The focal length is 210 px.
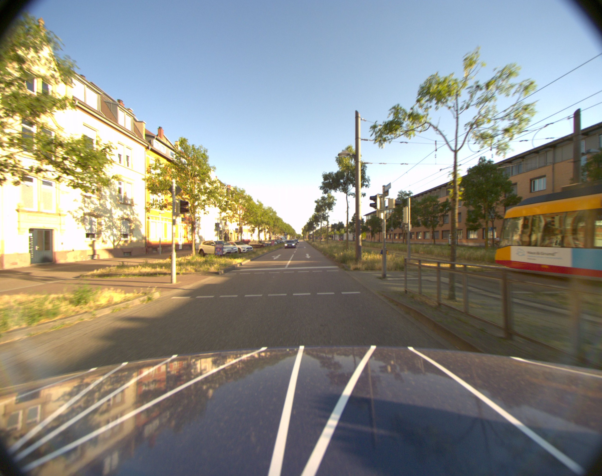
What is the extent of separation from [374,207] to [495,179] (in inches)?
540

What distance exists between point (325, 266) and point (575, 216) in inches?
402

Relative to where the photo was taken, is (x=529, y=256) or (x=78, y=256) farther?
(x=78, y=256)

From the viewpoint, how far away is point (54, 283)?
9.46m

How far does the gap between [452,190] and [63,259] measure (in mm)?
22783

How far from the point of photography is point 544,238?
8.06 m

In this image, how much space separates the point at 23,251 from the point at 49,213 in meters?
2.97

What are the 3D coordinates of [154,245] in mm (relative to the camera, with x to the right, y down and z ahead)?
(-16945, 547, 24251)

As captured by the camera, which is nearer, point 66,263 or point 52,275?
point 52,275

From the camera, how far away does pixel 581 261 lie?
6.89 meters

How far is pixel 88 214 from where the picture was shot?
666 inches

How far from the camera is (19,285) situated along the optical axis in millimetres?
8997

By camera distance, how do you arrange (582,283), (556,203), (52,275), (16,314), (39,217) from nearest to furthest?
(16,314) → (582,283) → (556,203) → (52,275) → (39,217)

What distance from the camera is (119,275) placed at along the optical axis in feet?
33.5

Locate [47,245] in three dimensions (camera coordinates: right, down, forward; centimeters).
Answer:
(-1728, 35, 1437)

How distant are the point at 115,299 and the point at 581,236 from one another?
1629cm

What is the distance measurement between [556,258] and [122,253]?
1138 inches

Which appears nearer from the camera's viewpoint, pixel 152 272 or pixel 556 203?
pixel 556 203

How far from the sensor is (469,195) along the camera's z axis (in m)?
16.5

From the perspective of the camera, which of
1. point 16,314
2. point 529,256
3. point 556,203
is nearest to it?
point 16,314

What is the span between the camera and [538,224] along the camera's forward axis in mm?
8232

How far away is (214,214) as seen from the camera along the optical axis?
136 ft

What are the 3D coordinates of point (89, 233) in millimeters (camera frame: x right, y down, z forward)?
(-17320, -569, 17180)
